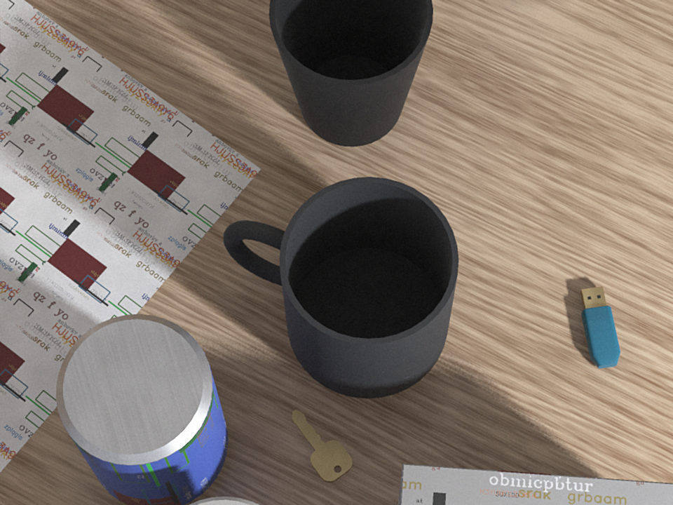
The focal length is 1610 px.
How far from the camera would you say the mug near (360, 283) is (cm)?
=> around 88.6 cm
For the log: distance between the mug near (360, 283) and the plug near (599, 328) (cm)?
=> around 13.2 cm
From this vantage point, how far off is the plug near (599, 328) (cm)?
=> around 87.0 cm
